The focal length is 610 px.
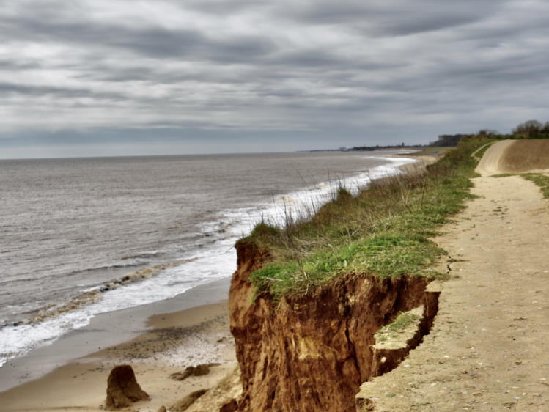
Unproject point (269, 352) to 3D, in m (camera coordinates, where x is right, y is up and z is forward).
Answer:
(-0.07, -2.22, 9.15)

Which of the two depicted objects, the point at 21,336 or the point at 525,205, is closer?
the point at 525,205

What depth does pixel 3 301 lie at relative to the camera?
25905 millimetres

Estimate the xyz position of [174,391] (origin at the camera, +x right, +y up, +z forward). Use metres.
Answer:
(-2.73, -5.13, 16.97)

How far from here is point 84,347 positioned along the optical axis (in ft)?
68.2

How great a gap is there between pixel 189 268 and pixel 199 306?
6.88 metres

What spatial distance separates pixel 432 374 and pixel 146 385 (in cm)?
1352

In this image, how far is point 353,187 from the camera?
140 ft

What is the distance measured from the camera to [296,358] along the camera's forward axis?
8.21 metres

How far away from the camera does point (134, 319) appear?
23.3 meters

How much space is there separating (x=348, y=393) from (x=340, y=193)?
45.0 ft

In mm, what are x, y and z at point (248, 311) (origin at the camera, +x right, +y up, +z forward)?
(-448, -1840, 10580)

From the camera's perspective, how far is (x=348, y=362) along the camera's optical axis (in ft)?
25.7

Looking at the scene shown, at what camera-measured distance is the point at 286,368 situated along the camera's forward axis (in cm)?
845

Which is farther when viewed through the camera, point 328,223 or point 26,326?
point 26,326

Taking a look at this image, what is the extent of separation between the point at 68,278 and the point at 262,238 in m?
19.6

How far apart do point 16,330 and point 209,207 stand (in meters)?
37.0

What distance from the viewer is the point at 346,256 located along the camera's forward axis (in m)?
9.59

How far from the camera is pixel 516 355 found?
5961mm

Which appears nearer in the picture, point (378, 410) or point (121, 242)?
point (378, 410)

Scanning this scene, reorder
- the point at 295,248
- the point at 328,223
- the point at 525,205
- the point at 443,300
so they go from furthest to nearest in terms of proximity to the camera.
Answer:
the point at 525,205, the point at 328,223, the point at 295,248, the point at 443,300

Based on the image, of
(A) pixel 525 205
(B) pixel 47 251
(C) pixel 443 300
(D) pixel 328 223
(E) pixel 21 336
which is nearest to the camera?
(C) pixel 443 300

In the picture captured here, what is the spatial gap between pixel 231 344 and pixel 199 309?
12.5 ft
